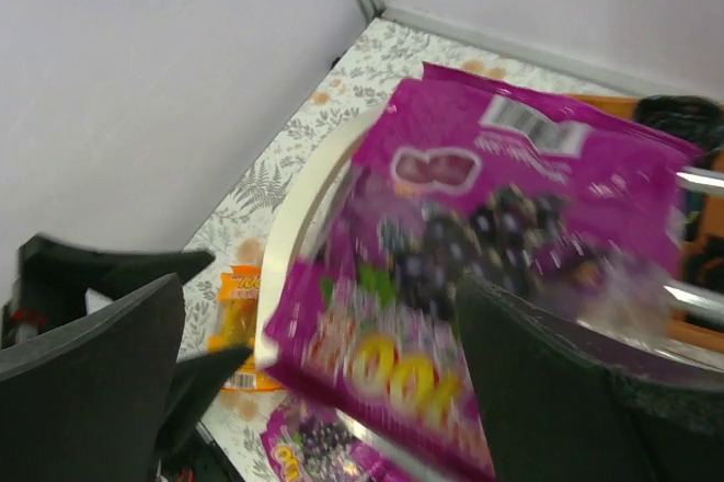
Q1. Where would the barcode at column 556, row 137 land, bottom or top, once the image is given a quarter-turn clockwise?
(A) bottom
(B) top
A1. (A) bottom

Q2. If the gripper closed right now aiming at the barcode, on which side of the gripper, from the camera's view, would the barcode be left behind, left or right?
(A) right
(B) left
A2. (A) right

